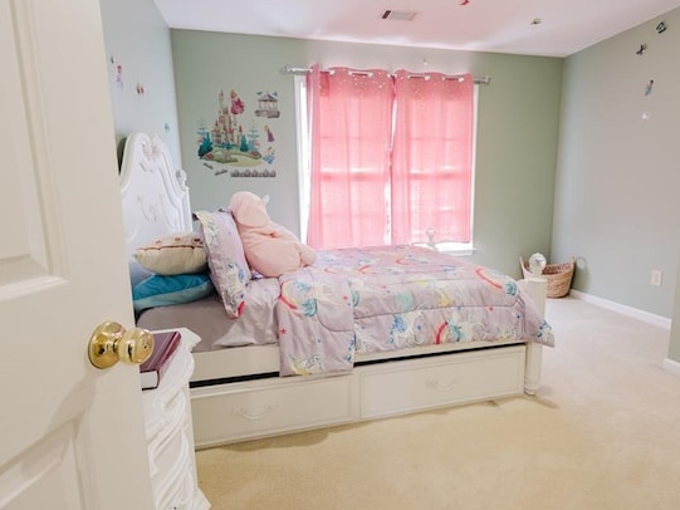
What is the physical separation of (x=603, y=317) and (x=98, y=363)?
3785 mm

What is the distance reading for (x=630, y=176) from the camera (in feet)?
10.3

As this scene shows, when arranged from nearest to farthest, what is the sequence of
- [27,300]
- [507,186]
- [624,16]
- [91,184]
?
[27,300], [91,184], [624,16], [507,186]

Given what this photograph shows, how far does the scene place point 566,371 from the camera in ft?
7.45

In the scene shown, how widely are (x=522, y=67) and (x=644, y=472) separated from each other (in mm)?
3669

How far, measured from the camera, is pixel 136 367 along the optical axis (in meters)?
0.60

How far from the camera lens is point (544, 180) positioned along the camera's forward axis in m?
3.98

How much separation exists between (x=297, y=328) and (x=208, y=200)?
7.36 feet

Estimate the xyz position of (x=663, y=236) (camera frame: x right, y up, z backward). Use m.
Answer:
(2.61, 0.15, -2.93)

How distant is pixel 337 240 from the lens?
11.9 ft

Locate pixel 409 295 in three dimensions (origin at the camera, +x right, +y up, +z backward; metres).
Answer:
(0.33, -0.19, -1.78)

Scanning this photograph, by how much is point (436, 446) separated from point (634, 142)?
3.13 metres

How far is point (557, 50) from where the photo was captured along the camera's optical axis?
3.61 metres

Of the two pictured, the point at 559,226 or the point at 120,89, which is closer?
the point at 120,89

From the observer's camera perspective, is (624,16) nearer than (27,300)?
No

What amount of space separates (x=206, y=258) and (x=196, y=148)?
2.09m

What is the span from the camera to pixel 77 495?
19.6 inches

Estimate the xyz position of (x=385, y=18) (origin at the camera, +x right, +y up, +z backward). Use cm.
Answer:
(36, 187, -292)

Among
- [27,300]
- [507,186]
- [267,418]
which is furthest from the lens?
[507,186]

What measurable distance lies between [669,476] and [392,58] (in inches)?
139

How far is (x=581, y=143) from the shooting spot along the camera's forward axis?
3633 millimetres

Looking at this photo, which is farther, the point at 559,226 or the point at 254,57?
the point at 559,226

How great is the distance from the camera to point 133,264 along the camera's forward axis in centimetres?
181
